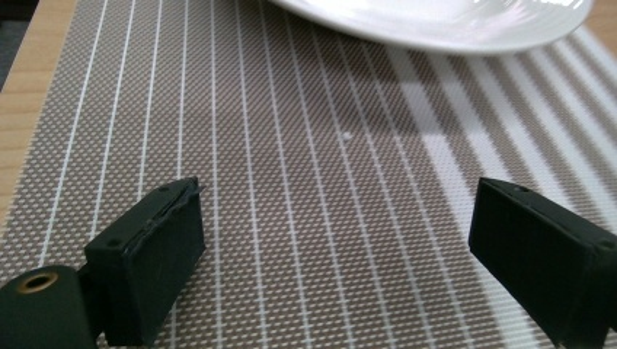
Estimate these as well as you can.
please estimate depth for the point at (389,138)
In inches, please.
5 inches
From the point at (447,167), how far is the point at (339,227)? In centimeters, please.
6 centimeters
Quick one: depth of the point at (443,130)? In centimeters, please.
14 centimeters
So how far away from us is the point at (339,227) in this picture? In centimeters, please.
11 centimeters
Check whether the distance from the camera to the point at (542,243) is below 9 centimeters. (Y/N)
Y
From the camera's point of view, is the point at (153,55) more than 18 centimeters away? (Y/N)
N
